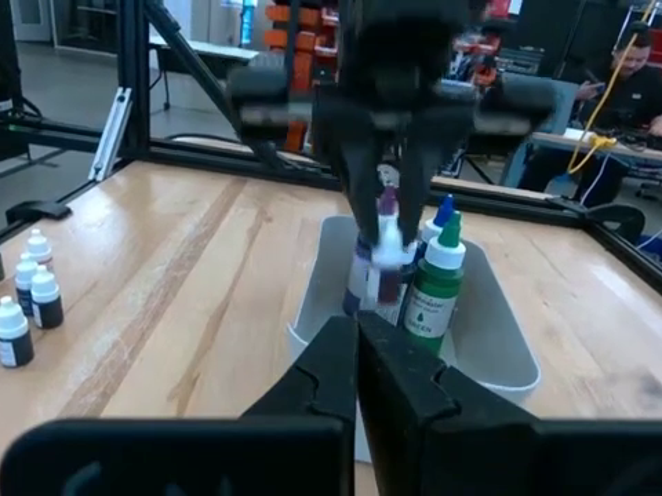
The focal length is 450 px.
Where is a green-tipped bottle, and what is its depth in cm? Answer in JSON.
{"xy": [429, 309], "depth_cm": 32.9}
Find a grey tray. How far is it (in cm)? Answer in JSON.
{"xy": [484, 349], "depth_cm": 31.5}
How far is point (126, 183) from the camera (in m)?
0.607
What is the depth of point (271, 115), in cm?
25.9
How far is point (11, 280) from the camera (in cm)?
37.7
